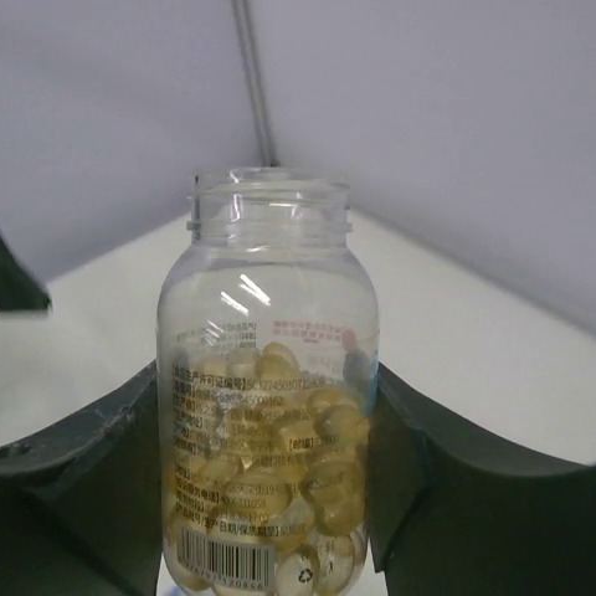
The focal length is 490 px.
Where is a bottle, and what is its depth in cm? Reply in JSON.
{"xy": [268, 304], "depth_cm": 9.6}
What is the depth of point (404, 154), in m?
0.751
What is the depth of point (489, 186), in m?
0.647
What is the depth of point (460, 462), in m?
0.064
